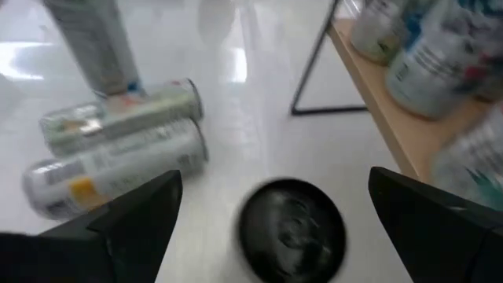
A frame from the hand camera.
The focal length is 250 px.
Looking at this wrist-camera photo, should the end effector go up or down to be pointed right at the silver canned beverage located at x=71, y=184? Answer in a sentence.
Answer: Move down in the image.
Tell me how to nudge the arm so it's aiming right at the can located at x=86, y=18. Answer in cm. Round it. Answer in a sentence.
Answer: It needs 16 cm to the left and 8 cm up.
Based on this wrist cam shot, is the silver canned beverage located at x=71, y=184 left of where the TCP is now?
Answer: Yep
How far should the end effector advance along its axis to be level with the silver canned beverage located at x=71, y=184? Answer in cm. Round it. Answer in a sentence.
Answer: The silver canned beverage located at x=71, y=184 is 9 cm ahead.
